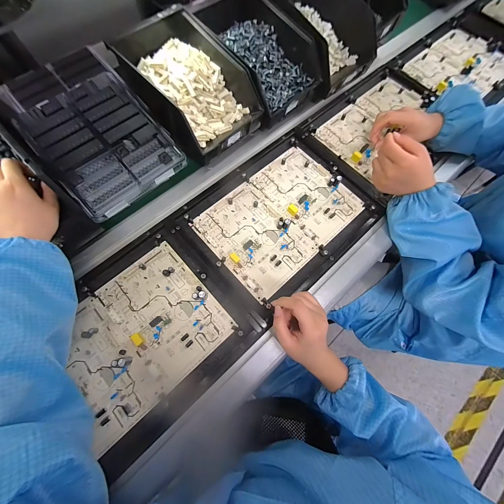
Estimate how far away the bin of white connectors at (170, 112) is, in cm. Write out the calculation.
Endpoints: (143, 21), (237, 142)
Physical size ≈ 29.4 cm
Size in the image = √((237 - 143)² + (142 - 21)²) = 153 px
Focal length ≈ 230 px
Distance = focal length × physical size / size in the image = 230 × 29.4 / 153 = 44.2 cm
